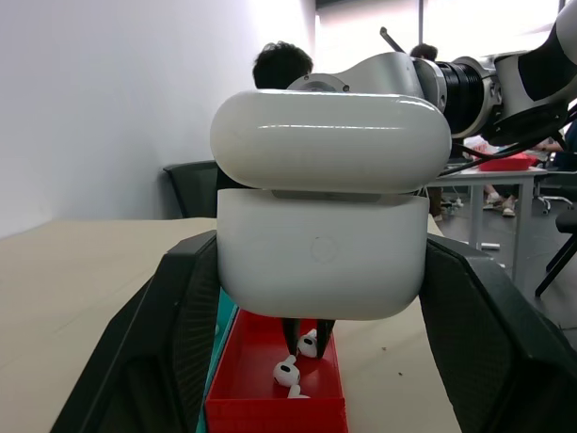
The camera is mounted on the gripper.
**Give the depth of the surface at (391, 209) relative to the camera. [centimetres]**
8.4 cm

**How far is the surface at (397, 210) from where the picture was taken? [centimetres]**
8.4 cm

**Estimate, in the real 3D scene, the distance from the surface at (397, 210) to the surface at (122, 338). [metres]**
0.061 m

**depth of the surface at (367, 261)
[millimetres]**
83 mm

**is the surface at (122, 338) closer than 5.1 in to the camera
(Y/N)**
Y

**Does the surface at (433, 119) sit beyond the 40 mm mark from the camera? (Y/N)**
Y

